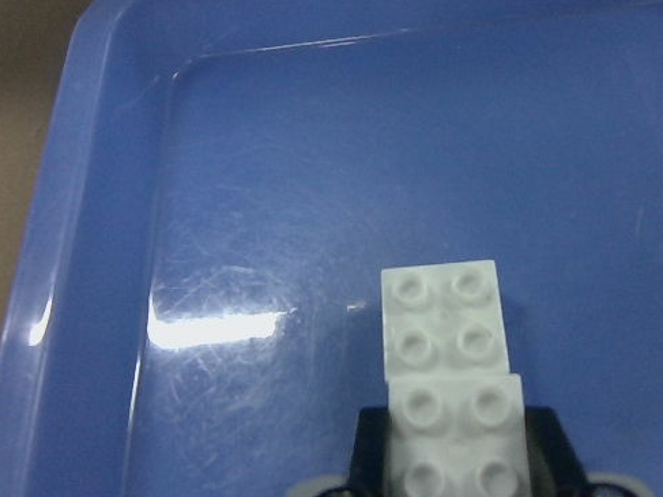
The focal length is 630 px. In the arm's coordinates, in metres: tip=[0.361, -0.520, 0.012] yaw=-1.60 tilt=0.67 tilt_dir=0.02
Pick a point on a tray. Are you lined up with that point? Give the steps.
Tray: pixel (587, 97)
Going straight down, the gripper lands at: (456, 447)
Gap right in the image ≈ 0.054 m
Gap up in the image ≈ 0.121 m
Image right, in the arm's axes = (cos(yaw), sin(yaw)) = (cos(-1.60), sin(-1.60)) = (-0.029, -1.000)
Image up, in the arm's axes = (-sin(yaw), cos(yaw)) = (1.000, -0.029)
Move = gap right × image right + gap up × image up = 0.054 × (-0.029, -1.000) + 0.121 × (1.000, -0.029) = (0.119, -0.058) m
New position = tip + move = (0.361, -0.520) + (0.119, -0.058) = (0.480, -0.578) m
Distance to move = √(0.119² + (-0.058)²) = 0.132 m
Lined up (within 0.02 m)? 0.132 ≥ 0.02, so no
